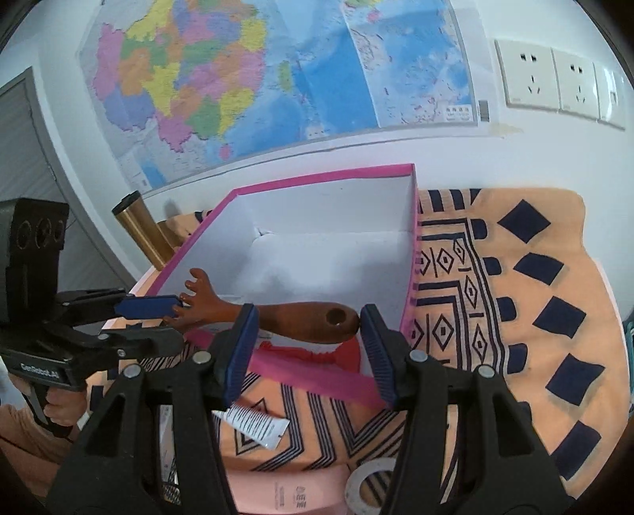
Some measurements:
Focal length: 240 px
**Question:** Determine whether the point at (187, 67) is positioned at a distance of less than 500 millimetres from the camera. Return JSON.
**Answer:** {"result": true}

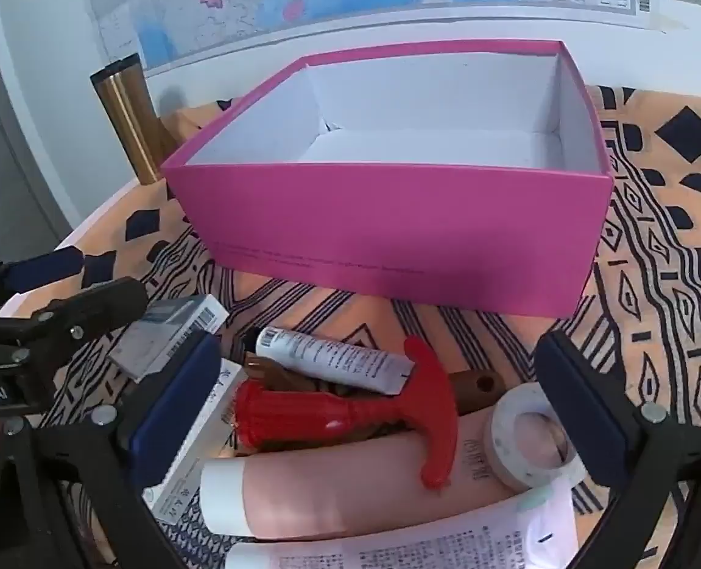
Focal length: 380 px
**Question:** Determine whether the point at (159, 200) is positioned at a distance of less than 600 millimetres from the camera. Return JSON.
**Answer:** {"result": true}

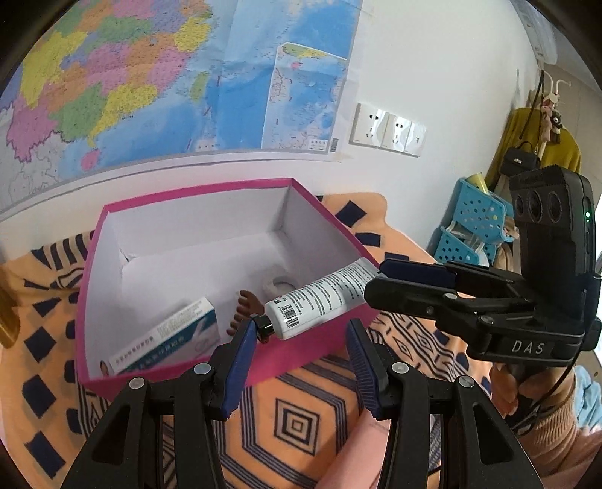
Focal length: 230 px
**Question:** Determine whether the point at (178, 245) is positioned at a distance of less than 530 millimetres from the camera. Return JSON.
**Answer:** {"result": true}

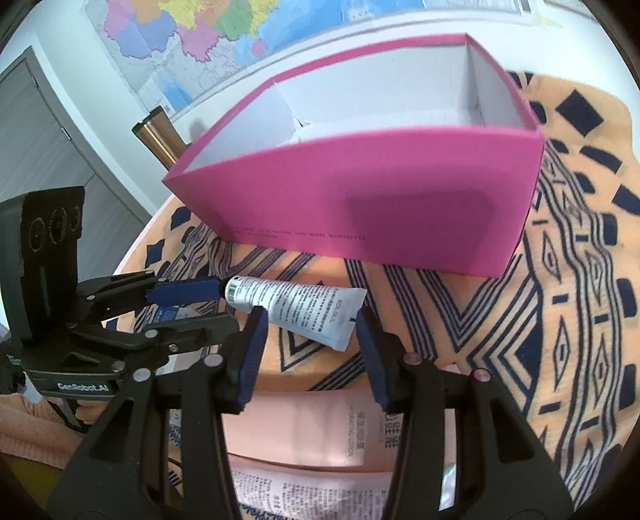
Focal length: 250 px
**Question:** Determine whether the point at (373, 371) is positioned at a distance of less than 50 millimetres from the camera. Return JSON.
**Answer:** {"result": false}

